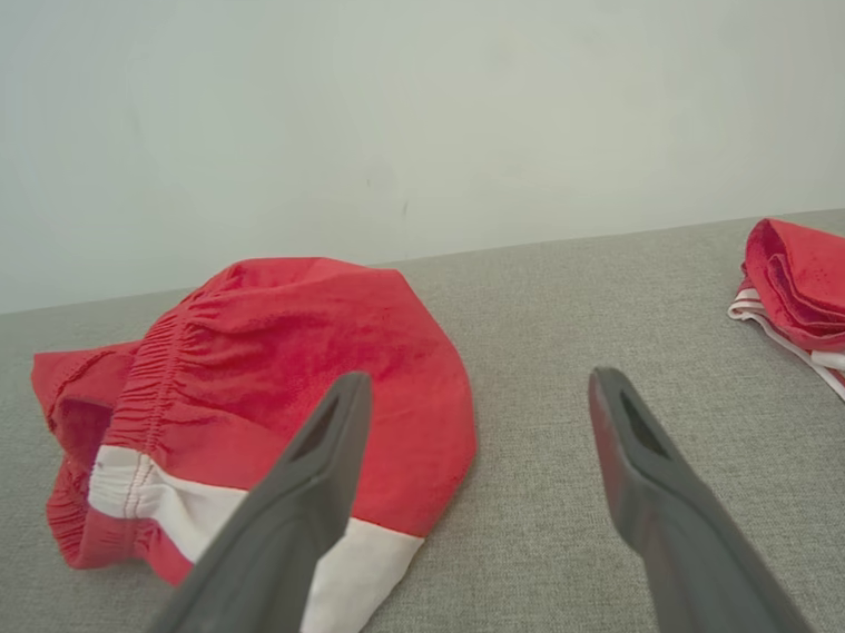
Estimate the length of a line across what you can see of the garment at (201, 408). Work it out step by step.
Real size ≈ 17.6 cm
Edge pixels: (35, 357), (457, 487)
Size in pixels = sqrt((457 - 35)^2 + (487 - 357)^2) = 442 px
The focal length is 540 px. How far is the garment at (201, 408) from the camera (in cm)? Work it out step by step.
Depth = focal length * real size / size in pixels = 540 * 17.6 / 442 = 21.5 cm
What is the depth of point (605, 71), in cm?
54.2
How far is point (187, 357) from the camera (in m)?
0.212
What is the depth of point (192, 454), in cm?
19.6
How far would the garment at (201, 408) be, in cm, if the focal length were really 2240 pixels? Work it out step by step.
Depth = focal length * real size / size in pixels = 2240 * 17.6 / 442 = 89.2 cm
